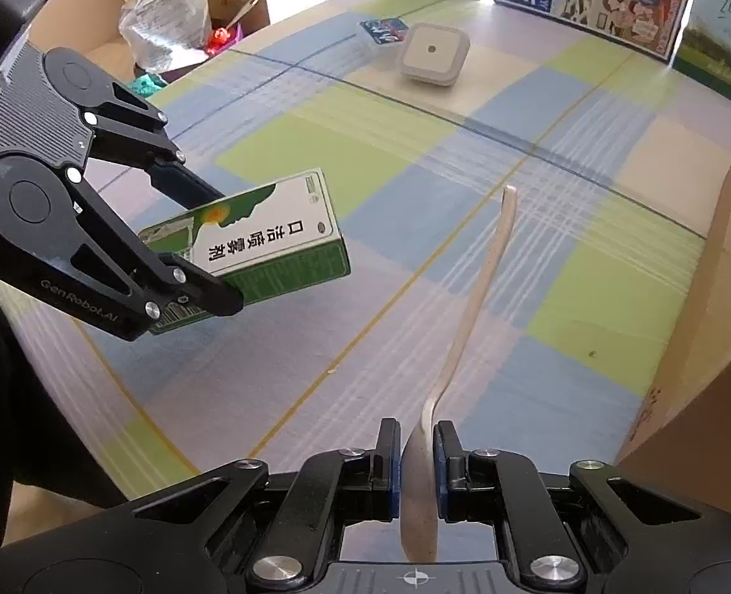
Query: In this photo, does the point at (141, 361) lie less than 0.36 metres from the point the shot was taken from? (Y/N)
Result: Y.
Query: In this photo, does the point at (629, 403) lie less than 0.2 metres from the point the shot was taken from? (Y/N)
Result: N.
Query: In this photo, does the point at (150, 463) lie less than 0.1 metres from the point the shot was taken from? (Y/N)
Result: N.
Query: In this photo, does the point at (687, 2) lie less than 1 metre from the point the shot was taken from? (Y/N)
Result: Y.
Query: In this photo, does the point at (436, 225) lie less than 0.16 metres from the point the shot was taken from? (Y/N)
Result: N.
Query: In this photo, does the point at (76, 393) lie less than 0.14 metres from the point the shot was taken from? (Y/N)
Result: N.
